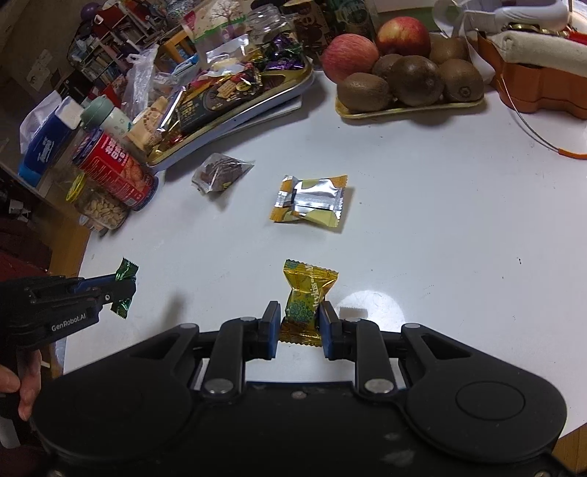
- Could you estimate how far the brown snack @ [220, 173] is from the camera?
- Approximately 32.1 centimetres.
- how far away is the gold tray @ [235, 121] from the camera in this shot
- About 35.4 centimetres from the camera.
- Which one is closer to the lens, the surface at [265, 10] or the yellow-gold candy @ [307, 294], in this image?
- Going with the yellow-gold candy @ [307, 294].
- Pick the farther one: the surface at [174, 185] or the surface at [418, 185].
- The surface at [174, 185] is more distant.
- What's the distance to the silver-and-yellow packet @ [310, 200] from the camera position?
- Depth: 26.0 centimetres.
